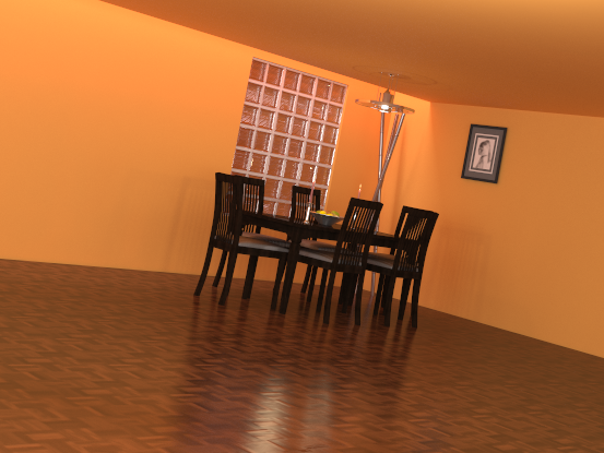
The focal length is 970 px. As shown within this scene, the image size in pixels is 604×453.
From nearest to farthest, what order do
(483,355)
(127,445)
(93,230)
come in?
(127,445)
(483,355)
(93,230)

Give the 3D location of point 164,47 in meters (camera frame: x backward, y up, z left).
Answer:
(-6.86, 1.27, 0.98)

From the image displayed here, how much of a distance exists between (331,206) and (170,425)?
5192 millimetres

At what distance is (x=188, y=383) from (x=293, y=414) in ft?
1.48

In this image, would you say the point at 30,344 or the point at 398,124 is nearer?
the point at 30,344

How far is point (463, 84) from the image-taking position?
669cm

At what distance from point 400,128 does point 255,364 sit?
409cm

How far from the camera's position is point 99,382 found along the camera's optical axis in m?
3.54

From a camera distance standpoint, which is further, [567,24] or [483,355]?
[483,355]

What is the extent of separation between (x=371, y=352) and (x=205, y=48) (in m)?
2.90

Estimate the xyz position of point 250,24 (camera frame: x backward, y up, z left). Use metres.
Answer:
(-5.79, 1.22, 0.31)

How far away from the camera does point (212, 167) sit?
288 inches

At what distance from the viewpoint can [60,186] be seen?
21.3 feet

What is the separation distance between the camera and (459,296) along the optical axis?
7.84 metres

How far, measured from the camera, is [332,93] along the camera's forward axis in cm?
806

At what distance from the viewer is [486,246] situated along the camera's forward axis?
25.2 feet

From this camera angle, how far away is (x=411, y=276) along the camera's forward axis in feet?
21.6

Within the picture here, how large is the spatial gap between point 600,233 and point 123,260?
343cm

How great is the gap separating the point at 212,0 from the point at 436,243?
3.56 m

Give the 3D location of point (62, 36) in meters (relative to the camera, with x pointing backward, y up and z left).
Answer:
(-6.33, 1.24, 1.56)

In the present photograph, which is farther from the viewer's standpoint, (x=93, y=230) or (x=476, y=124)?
(x=476, y=124)

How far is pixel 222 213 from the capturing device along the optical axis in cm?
618

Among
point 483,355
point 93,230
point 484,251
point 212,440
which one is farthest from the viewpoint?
point 484,251
